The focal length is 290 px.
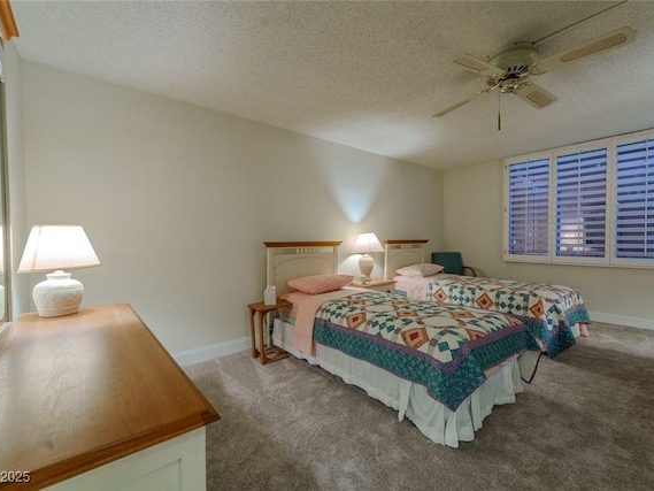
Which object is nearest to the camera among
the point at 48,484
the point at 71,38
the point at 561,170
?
the point at 48,484

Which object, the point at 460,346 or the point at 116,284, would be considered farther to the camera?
the point at 116,284

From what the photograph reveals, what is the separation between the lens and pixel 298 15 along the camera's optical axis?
1.68 metres

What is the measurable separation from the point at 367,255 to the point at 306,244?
968 mm

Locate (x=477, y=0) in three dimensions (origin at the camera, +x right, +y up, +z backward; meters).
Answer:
(0.82, 1.34, -1.56)

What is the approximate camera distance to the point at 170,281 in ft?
8.79

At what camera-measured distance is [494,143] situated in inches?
155

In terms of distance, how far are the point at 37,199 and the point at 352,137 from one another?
3.06 metres

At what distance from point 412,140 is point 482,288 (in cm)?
208

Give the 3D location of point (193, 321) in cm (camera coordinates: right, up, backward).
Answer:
(-127, -73, -280)

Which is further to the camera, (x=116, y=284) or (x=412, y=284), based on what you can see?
(x=412, y=284)

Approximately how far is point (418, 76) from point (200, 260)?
2529 mm

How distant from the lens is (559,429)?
1784 millimetres

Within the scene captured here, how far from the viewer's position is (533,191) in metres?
4.41

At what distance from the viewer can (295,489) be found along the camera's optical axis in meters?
1.41

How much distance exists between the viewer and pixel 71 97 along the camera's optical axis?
7.47 ft

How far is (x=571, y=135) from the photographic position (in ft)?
12.0

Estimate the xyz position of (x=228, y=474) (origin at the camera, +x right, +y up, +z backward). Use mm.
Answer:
(-509, -1184, -1508)

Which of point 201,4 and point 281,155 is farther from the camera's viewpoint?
point 281,155

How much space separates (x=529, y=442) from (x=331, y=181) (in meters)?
3.17

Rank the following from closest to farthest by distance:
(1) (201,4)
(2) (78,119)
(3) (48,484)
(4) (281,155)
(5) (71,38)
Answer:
(3) (48,484)
(1) (201,4)
(5) (71,38)
(2) (78,119)
(4) (281,155)

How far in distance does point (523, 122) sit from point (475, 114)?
707 mm

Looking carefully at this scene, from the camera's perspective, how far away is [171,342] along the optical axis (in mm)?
2685
